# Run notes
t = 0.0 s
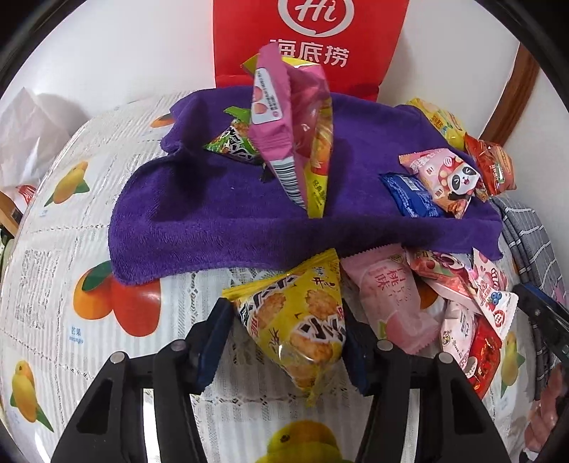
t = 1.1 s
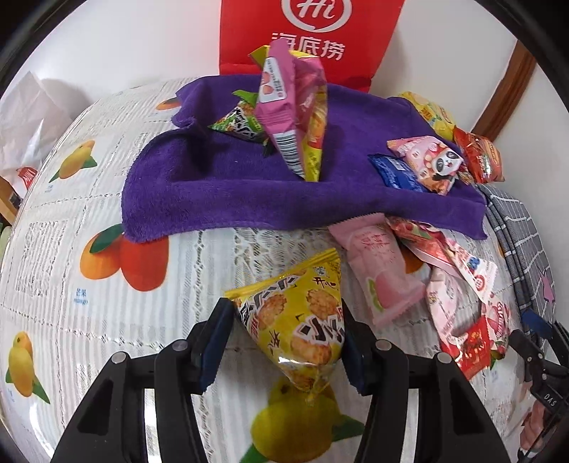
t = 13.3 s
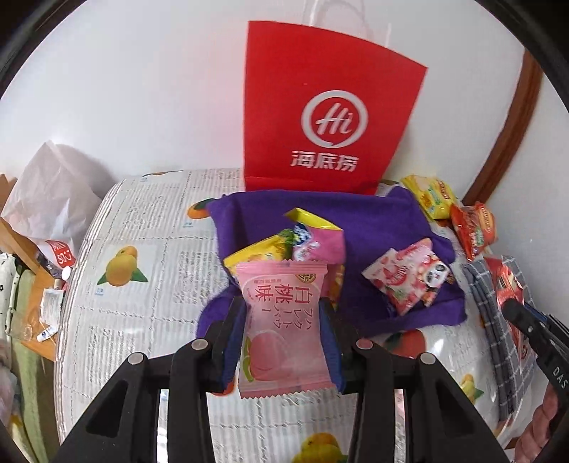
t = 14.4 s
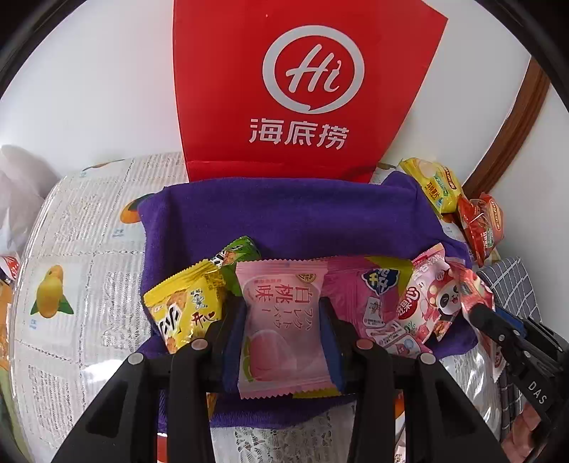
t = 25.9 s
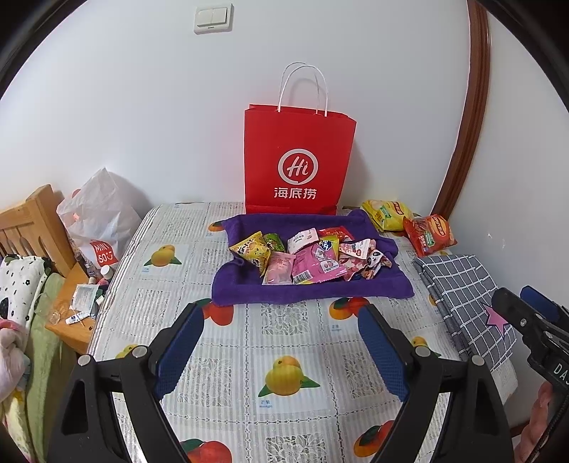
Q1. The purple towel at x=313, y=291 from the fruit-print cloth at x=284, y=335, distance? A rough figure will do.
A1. 9 centimetres.

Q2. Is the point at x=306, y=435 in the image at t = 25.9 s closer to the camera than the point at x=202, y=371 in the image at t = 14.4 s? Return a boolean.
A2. False

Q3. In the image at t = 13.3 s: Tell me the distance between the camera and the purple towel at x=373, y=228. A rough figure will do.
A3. 34 centimetres.

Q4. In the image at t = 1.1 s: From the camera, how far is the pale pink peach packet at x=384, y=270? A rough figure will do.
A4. 13 centimetres.

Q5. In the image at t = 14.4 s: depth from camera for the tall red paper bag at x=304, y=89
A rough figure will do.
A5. 14 centimetres.

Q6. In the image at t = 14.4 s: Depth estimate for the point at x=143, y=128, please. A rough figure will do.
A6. 24 centimetres.

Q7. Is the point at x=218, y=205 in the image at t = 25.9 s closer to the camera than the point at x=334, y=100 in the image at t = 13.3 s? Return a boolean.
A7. False

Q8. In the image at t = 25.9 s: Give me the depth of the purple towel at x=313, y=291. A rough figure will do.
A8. 36 centimetres.

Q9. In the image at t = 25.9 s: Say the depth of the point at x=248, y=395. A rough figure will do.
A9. 25 centimetres.

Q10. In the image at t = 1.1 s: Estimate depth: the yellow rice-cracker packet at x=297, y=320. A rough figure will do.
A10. 9 centimetres.

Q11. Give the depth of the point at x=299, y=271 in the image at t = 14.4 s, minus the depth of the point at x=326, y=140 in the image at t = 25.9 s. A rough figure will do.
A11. -28 centimetres.

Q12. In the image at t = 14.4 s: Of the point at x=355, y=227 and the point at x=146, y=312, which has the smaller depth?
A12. The point at x=146, y=312.

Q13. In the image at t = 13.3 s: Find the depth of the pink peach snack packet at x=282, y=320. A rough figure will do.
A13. 11 centimetres.

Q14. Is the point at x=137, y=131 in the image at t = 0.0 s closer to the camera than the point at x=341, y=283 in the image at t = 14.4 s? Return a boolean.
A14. False

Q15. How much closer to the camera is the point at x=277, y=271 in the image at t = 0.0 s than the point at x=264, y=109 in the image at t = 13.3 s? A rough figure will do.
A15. 8 centimetres.

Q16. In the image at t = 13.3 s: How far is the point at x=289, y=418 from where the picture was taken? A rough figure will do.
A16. 17 centimetres.

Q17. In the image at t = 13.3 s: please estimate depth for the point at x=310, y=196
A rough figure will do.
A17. 32 centimetres.

